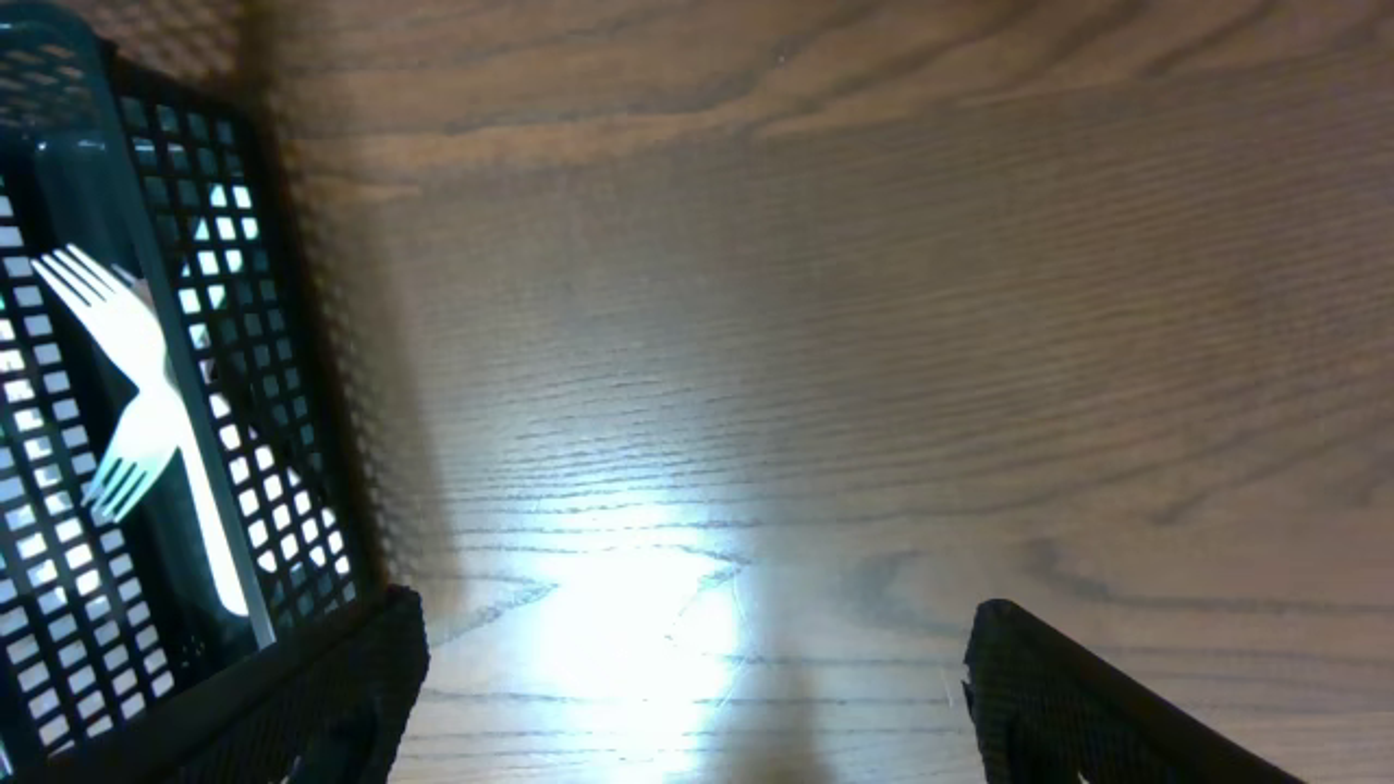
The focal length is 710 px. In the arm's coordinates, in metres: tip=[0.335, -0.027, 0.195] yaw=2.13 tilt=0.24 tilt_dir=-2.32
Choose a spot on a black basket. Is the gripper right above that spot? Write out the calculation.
Black basket: at (133, 164)
Where the gripper would land: (724, 376)
Offset right in the picture ≈ -0.180 m
Offset up in the picture ≈ 0.076 m
Picture right, in the arm's axes = (cos(yaw), sin(yaw)) = (cos(2.13), sin(2.13)) = (-0.531, 0.848)
Picture up, in the arm's axes = (-sin(yaw), cos(yaw)) = (-0.848, -0.531)
Move = offset right × picture right + offset up × picture up = -0.180 × (-0.531, 0.848) + 0.076 × (-0.848, -0.531) = (0.031, -0.193) m
Goal = tip + move = (0.335, -0.027) + (0.031, -0.193) = (0.366, -0.220) m
Distance to move = √(0.031² + (-0.193)²) = 0.195 m
Lined up (within 0.02 m)? 0.195 ≥ 0.02, so no
